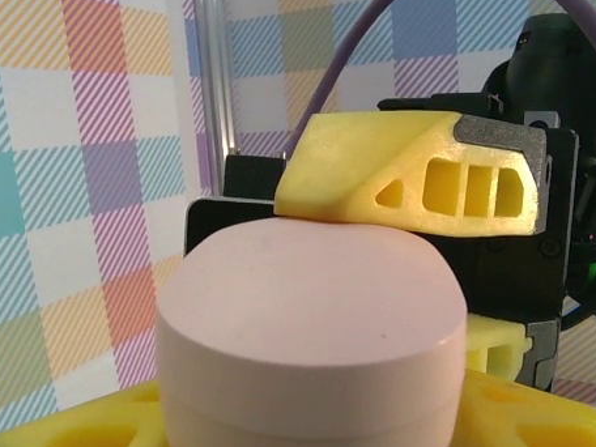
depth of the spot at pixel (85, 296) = 64.5 centimeters
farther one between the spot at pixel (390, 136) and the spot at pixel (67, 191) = the spot at pixel (67, 191)
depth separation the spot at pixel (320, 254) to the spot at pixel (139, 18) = 62.8 centimeters
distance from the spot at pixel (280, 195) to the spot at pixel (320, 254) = 2.2 centimeters
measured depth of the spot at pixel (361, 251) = 7.6 centimeters
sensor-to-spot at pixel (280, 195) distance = 9.4 centimeters
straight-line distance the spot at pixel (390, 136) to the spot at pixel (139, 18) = 70.2 centimeters
